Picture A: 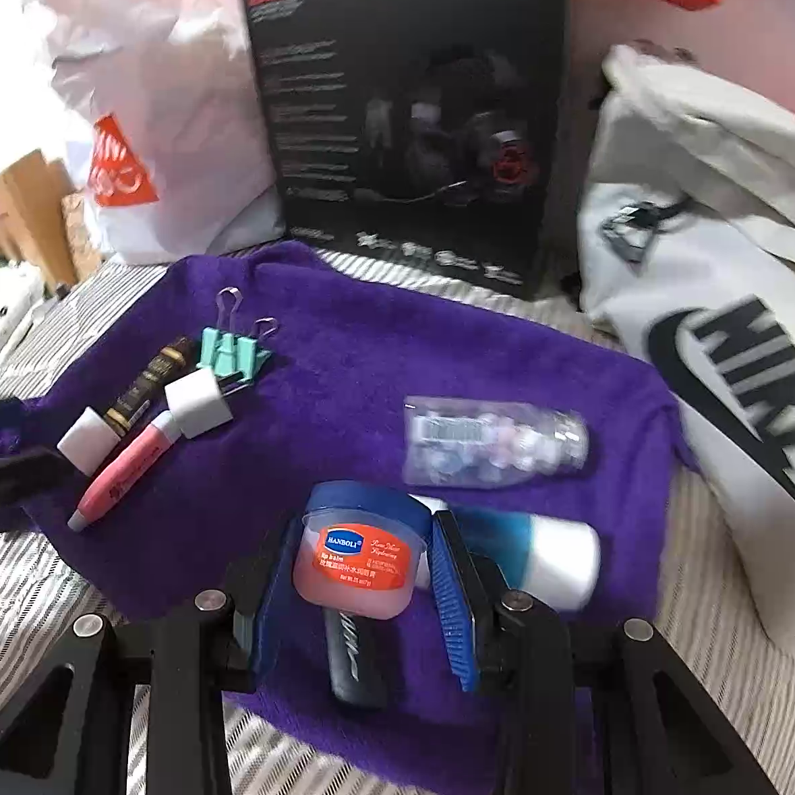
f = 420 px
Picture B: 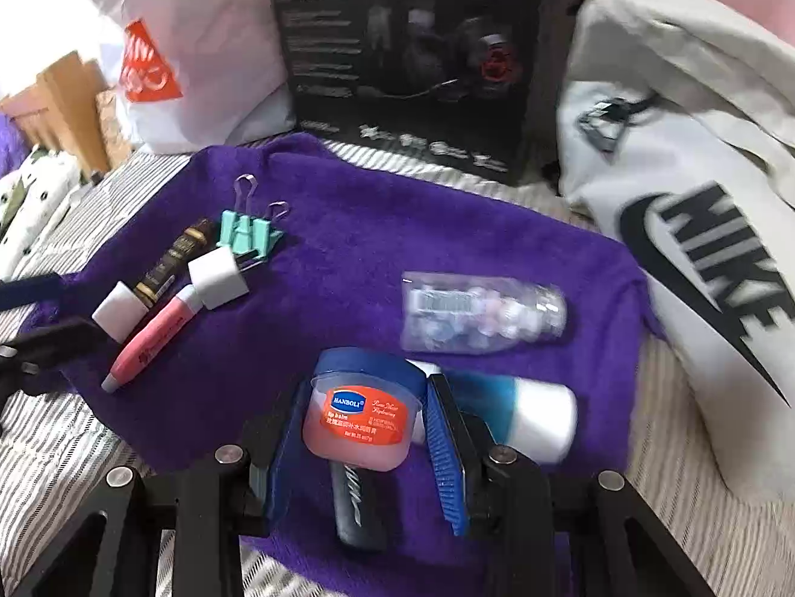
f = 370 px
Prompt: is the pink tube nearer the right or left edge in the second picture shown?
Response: Left

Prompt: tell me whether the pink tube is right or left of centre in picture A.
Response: Left

